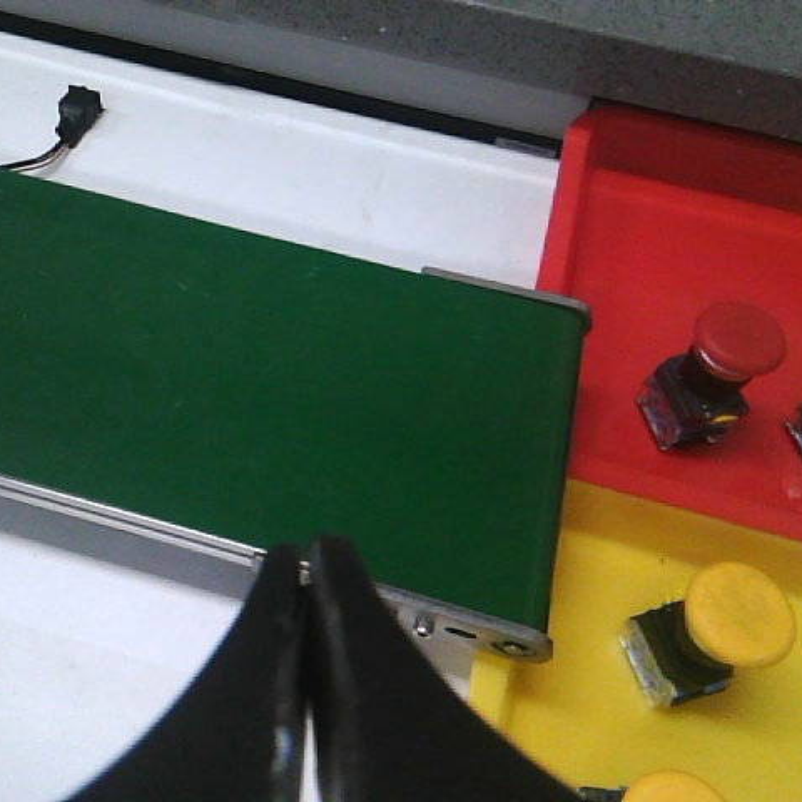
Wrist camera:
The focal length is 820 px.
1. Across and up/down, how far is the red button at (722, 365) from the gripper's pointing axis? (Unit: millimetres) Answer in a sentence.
In the end effector's frame, pointing the fingers straight at the red button at (722, 365) calls for a shift of 172 mm to the right and 45 mm down.
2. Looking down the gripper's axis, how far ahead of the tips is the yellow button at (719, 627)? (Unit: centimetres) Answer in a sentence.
The forward distance from the fingertips along the gripper's pointing direction to the yellow button at (719, 627) is 14.3 cm.
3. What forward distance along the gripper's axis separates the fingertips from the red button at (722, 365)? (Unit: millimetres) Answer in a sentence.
The approach depth from the fingertips to the red button at (722, 365) is about 234 mm.
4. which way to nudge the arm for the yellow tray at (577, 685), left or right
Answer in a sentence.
To grasp the yellow tray at (577, 685), the jaws have to slide right.
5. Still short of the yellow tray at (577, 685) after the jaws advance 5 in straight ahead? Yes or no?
Yes.
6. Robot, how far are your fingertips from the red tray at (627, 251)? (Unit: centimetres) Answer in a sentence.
The red tray at (627, 251) sits 41.6 cm from the gripper's fingertips.
